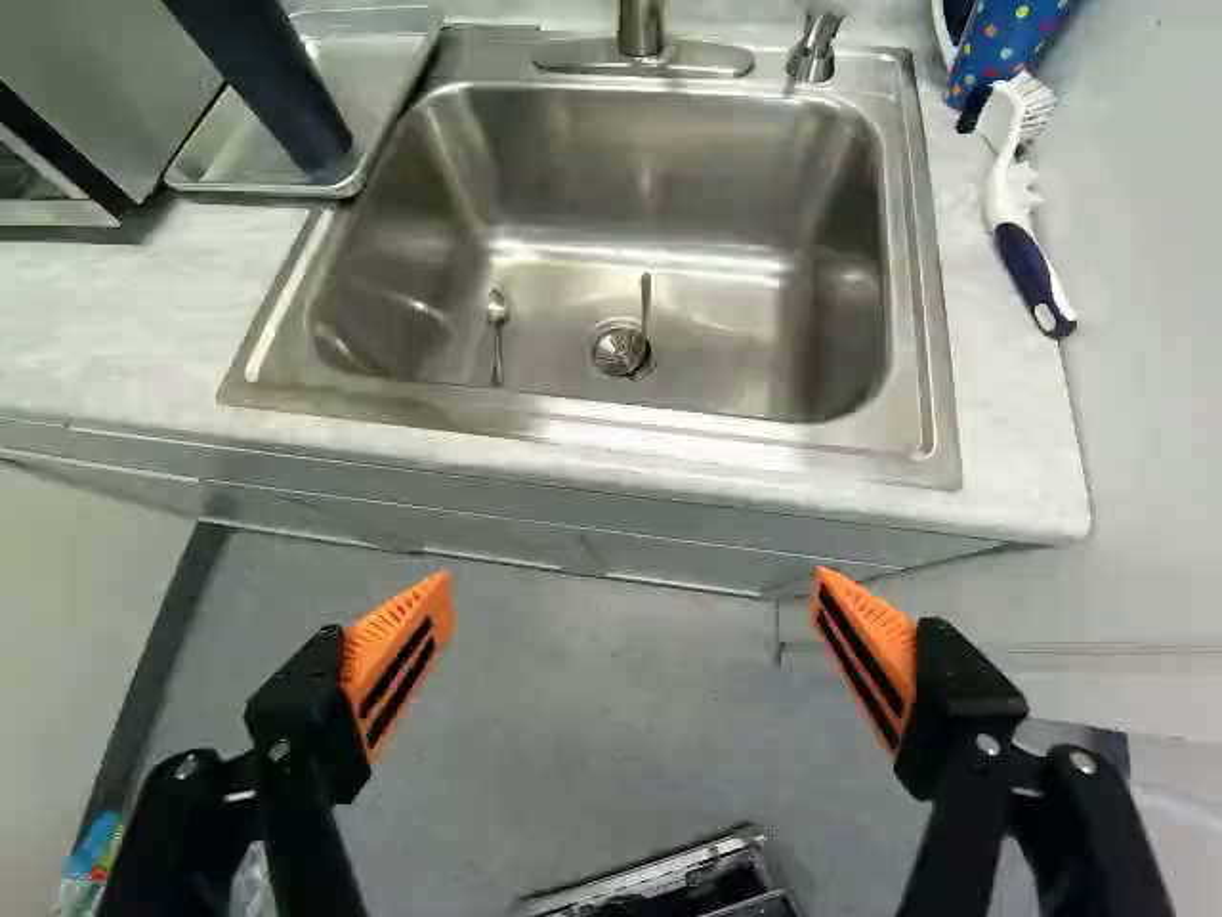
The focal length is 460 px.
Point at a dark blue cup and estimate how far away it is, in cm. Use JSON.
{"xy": [268, 88], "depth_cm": 42.2}
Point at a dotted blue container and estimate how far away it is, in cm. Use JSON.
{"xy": [1028, 37], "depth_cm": 40.4}
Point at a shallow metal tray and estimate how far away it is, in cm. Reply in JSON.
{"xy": [377, 81], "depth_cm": 55.0}
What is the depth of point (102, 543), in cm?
103.2
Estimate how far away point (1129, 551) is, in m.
0.302
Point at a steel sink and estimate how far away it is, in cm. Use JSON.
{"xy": [734, 316], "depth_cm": 66.9}
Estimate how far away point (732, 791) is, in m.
1.053
